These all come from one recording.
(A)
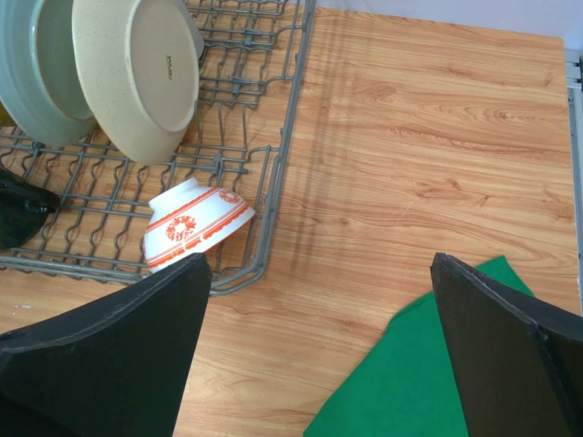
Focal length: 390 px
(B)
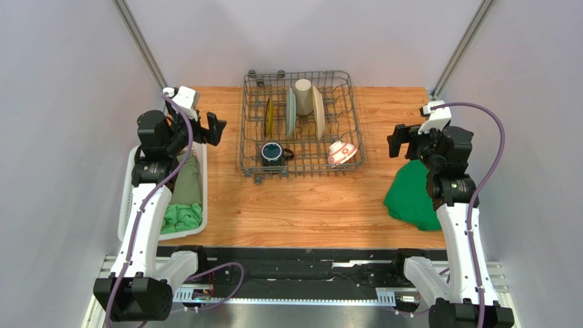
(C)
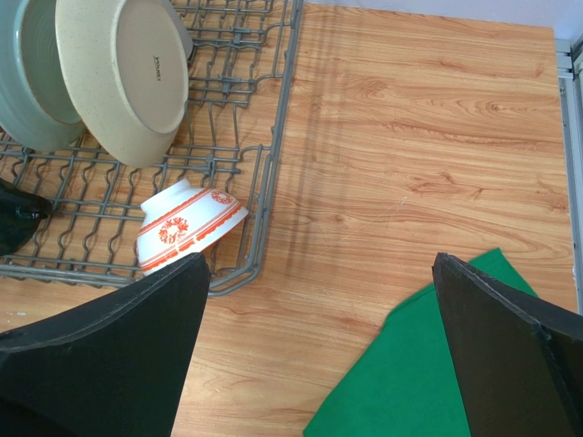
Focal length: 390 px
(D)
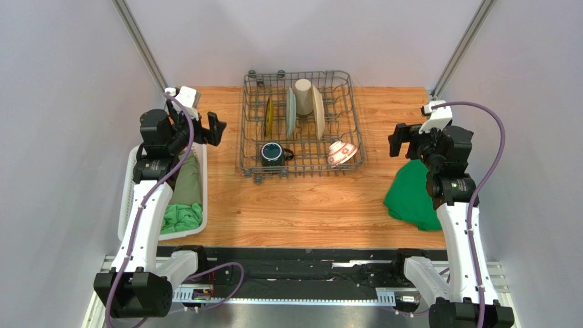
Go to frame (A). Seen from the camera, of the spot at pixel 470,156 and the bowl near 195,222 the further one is the spot at pixel 470,156.
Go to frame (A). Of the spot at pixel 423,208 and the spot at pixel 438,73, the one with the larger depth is the spot at pixel 438,73.
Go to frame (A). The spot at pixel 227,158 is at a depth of 481 mm.
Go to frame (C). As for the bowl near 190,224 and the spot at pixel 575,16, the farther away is the spot at pixel 575,16.
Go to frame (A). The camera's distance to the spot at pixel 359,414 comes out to 351 mm.
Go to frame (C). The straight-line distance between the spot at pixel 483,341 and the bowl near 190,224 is 277 mm.
